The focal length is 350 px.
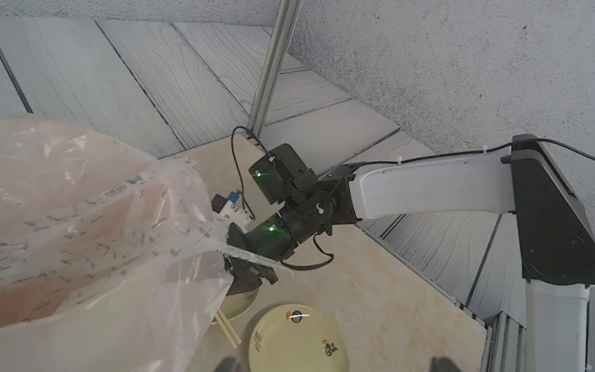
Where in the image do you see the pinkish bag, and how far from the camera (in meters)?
(7, 220), 0.298 meters

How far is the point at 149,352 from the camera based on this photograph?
25.0 centimetres

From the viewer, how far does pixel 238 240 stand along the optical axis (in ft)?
1.56

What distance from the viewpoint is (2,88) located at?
449mm

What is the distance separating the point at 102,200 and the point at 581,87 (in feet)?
2.21

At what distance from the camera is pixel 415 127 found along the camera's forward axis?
0.69 meters

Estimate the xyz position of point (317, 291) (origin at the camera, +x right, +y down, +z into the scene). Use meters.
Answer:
(0.038, 0.171, 0.602)

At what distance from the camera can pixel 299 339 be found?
52.1cm

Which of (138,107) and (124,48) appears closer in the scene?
(124,48)

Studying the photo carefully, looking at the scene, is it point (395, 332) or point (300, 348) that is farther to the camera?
point (395, 332)

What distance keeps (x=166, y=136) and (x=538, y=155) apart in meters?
0.62

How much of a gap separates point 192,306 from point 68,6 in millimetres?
394

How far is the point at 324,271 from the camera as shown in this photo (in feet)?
2.11

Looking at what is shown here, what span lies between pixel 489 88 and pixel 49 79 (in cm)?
68.3

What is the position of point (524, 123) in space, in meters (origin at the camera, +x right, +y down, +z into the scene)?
(0.407, -0.104, 0.577)

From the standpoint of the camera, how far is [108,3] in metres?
0.48

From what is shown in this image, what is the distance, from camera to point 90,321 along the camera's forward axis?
22.4cm

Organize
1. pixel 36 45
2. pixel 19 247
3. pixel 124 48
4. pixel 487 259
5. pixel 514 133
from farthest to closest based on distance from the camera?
pixel 487 259
pixel 514 133
pixel 124 48
pixel 36 45
pixel 19 247
